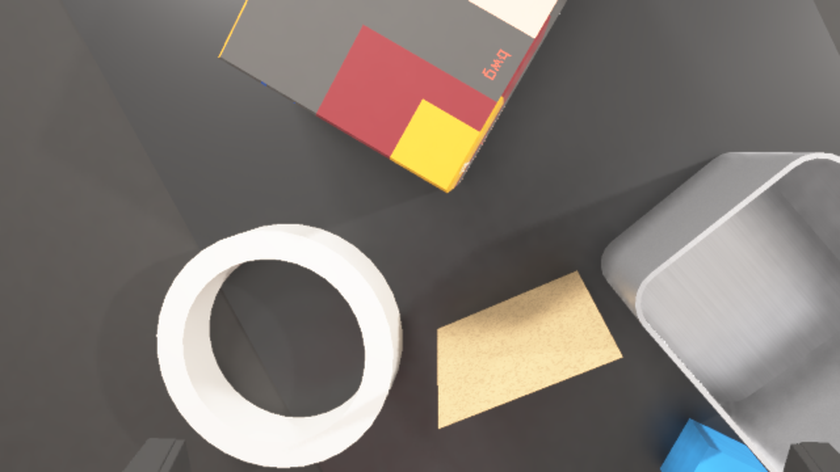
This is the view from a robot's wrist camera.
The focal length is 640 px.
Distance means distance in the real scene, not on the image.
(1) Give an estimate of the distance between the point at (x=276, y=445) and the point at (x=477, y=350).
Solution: 9.3 cm.
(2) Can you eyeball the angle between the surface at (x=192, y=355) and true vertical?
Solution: 0°.
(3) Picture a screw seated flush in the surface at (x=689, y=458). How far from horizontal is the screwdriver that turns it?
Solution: 0°.
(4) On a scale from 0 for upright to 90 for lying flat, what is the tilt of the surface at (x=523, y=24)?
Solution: 90°.
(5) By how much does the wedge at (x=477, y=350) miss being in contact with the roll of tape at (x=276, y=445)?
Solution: 1.5 cm.
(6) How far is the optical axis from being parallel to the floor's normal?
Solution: 11°.
